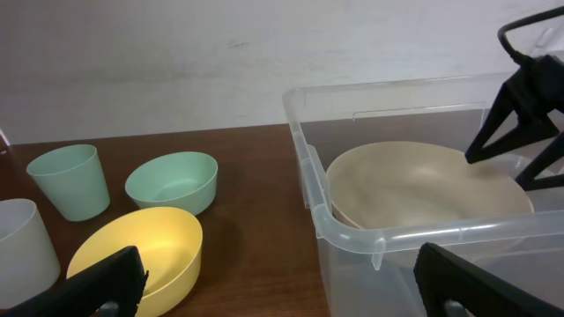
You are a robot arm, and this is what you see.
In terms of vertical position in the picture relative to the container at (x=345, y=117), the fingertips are further down.
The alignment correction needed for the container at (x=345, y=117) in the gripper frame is 87 millimeters to the right and 51 millimeters down.
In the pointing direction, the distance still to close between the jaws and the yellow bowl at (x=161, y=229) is 179 millimeters.
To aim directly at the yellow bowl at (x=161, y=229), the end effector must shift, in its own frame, down.
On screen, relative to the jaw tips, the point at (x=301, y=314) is lower.
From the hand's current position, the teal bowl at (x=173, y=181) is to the left.
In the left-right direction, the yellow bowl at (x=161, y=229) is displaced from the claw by 134 millimeters to the left.
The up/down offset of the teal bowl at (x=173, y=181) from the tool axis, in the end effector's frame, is 145 millimeters down.
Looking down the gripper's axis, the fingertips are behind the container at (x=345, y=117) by 311 millimeters.
